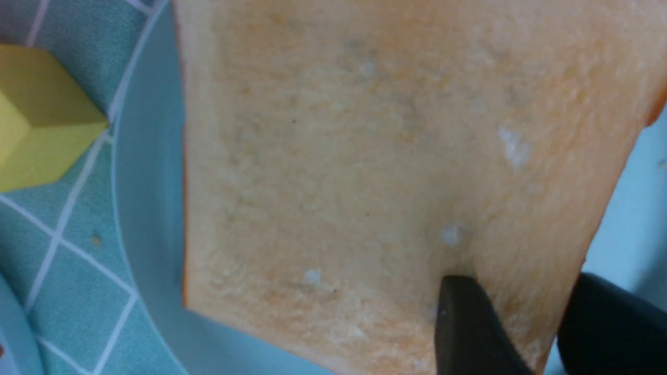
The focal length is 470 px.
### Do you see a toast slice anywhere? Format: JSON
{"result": true}

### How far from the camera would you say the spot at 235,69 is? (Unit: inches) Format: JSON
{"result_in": 4.2}

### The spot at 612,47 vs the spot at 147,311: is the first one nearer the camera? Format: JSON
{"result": true}

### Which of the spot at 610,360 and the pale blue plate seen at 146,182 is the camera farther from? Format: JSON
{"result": "pale blue plate seen at 146,182"}

